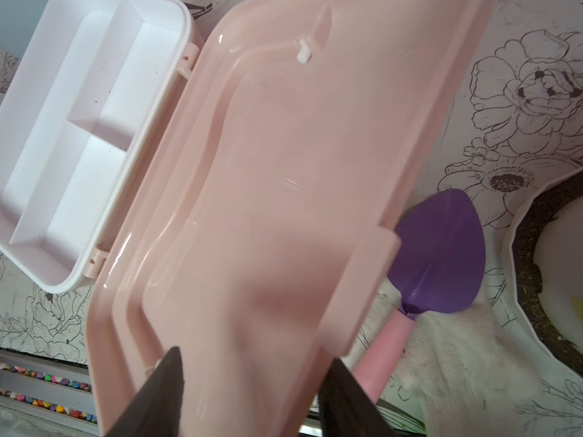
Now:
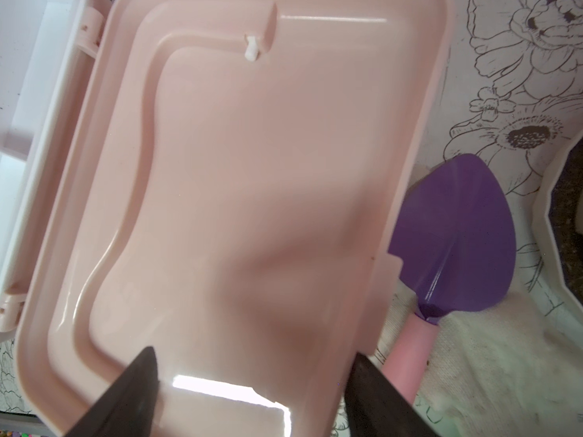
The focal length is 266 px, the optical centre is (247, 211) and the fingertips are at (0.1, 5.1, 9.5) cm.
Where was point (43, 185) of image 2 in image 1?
[134, 171]
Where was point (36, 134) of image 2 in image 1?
[136, 133]
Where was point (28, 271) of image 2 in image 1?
[111, 236]
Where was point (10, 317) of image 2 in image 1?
[96, 268]
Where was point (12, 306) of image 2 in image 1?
[99, 260]
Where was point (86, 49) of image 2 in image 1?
[183, 72]
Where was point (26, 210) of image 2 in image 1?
[120, 188]
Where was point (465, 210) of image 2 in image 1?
[449, 233]
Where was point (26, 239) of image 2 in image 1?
[116, 210]
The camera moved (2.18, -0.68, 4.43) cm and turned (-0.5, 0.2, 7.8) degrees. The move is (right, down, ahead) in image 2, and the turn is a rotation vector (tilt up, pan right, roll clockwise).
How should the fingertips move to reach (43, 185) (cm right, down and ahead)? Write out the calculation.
Match in image 1: (134, 171)
Lens distortion: small
Corrected for the turn = (134, 171) rotated by (0.5, -0.2, -7.8) degrees = (128, 184)
Disparity in x = 128 − 43 = 85 px
Pixels from centre = 128 − 247 = -119 px
Depth = (focal length × move right − pixels from centre × move ahead) / disparity = (266 × 2.18 − (-119) × 4.43) / 85 = (579.88 − (-527.17)) / 85 = 1107.05 / 85 = 13.0 cm
Right of the camera = (x − centre x) × depth / focal length = (43 − 247) × 13.0 / 266 = -10.0 cm
Down from the camera = (y − centre y) × depth / focal length = (185 − 211) × 13.0 / 266 = -1.3 cm
Offset = (right, down, depth) − fingertips = (-10.0, -1.3, 13.0) − (0.1, 5.1, 9.5) = (-10.1, -6.4, 3.5) cm
If I closed now, would that point be between the fingertips? no
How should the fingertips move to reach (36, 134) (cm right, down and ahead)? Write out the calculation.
Match in image 1: (136, 133)
Lens distortion: small
Corrected for the turn = (136, 133) rotated by (0.5, -0.2, -7.8) degrees = (125, 146)
Disparity in x = 125 − 36 = 89 px
Pixels from centre = 125 − 247 = -122 px
Depth = (focal length × move right − pixels from centre × move ahead) / disparity = (266 × 2.18 − (-122) × 4.43) / 89 = (579.88 − (-540.46)) / 89 = 1120.34 / 89 = 12.6 cm
Right of the camera ≈ -10.0 cm
Down from the camera ≈ -3.4 cm
Offset = (right, down, depth) − fingertips = (-10.0, -3.4, 12.6) − (0.1, 5.1, 9.5) = (-10.1, -8.5, 3.1) cm
If I closed now, would that point be between the fingertips? no
